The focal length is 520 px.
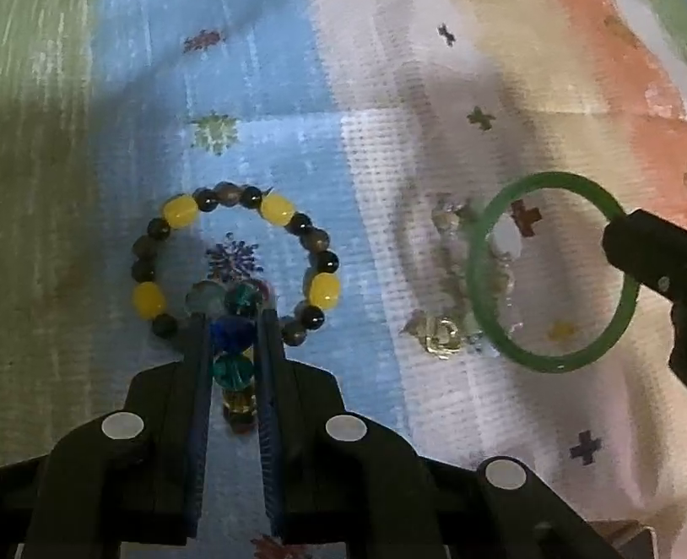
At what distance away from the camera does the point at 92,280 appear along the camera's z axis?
0.187 m

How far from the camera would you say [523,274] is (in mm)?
240

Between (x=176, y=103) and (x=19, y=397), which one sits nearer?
(x=19, y=397)

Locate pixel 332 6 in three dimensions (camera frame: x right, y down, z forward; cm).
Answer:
(-0.1, -14.9, 25.9)

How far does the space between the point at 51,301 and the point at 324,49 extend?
0.180 meters

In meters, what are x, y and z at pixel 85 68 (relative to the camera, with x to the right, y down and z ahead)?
(-0.123, -0.101, 0.213)

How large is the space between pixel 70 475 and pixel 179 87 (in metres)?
0.203

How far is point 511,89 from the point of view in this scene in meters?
0.278

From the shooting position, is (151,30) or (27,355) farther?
(151,30)

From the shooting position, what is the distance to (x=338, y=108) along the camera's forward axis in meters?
0.240

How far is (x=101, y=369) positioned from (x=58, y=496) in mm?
132

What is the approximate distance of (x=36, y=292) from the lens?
0.178 m

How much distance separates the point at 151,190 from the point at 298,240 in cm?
6.6

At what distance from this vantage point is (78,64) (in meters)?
0.213

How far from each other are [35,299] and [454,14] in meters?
0.279

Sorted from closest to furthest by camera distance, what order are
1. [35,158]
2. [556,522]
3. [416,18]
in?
[556,522], [35,158], [416,18]

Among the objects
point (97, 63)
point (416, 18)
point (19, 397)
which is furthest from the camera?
point (416, 18)

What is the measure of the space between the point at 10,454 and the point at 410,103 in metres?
0.240

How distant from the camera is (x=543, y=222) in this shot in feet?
0.829

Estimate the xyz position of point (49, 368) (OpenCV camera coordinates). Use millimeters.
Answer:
(-108, 37, 171)

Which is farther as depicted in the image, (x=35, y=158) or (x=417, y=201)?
(x=417, y=201)

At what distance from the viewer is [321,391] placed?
96 millimetres

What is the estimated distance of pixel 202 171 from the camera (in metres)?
0.214
